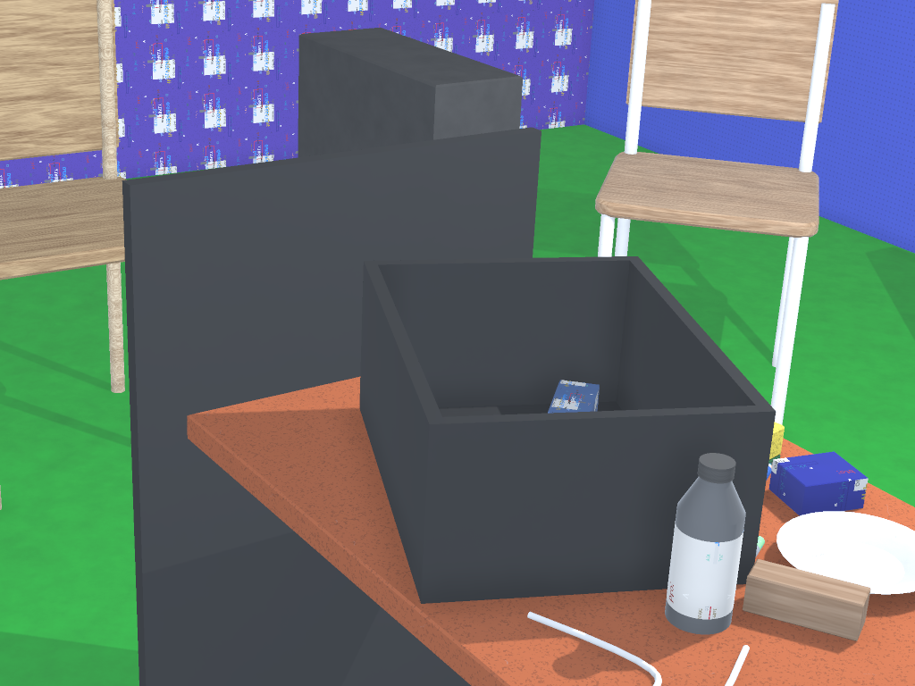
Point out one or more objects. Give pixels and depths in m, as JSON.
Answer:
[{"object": "bottle", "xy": [706, 549], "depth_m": 1.273}, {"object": "block", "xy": [806, 599], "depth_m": 1.311}]

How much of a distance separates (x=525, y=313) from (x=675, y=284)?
2.391 meters

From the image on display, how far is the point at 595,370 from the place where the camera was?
1711mm

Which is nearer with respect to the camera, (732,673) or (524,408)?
(732,673)

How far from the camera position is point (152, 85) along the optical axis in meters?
4.574

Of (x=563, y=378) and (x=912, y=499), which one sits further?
(x=912, y=499)

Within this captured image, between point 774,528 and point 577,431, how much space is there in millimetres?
297

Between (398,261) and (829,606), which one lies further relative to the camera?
(398,261)

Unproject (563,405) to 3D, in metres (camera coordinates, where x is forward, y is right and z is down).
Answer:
(1.622, 0.111, 0.065)

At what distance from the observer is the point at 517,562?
1329mm

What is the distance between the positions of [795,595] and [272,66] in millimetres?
3714

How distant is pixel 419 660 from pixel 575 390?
2.111ft

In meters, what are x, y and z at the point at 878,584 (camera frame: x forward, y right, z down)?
(1.386, 0.377, 0.216)

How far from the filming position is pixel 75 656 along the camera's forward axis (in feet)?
7.661

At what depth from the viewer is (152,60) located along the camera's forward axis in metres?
4.547

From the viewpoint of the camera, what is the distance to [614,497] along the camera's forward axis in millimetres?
1322

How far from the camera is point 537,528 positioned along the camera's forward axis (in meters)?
1.320

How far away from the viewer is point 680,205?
3.070 metres
